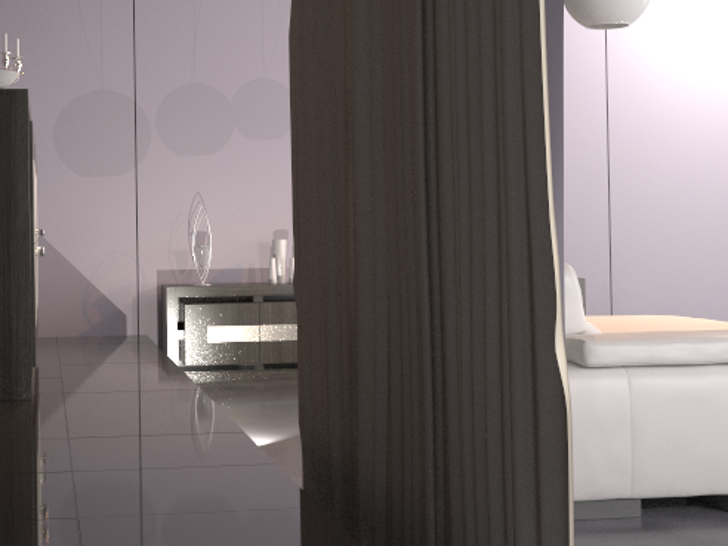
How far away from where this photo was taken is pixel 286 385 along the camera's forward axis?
7.39 meters

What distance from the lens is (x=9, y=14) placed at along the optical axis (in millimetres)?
7601

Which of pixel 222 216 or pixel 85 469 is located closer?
pixel 85 469

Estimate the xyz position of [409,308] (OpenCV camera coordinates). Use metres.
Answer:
(0.09, 0.07, 2.63)

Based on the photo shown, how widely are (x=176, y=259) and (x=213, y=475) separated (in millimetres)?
4909

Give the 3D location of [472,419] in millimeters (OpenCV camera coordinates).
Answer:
(175, 239, 2203)

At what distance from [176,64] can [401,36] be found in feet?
17.8

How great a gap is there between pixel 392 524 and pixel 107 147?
5415mm

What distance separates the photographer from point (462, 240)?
2.23 meters

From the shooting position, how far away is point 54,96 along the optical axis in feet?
25.2

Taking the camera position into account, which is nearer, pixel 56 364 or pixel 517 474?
pixel 517 474

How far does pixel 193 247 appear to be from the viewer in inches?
300

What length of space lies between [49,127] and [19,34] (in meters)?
0.59

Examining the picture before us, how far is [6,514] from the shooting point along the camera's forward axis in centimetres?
264

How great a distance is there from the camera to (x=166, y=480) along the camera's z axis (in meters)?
3.01

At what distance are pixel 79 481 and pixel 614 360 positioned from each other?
1731 millimetres

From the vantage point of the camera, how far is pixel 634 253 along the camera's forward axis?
8591mm

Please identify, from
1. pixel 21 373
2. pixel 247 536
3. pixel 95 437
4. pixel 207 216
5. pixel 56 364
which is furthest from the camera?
pixel 207 216

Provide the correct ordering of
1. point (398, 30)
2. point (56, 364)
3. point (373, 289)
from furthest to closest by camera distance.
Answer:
1. point (56, 364)
2. point (373, 289)
3. point (398, 30)

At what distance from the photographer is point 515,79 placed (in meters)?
2.00

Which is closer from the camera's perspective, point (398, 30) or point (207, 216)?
point (398, 30)

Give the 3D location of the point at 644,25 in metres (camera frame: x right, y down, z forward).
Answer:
(1.78, -1.58, 8.57)

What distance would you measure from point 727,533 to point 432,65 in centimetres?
198
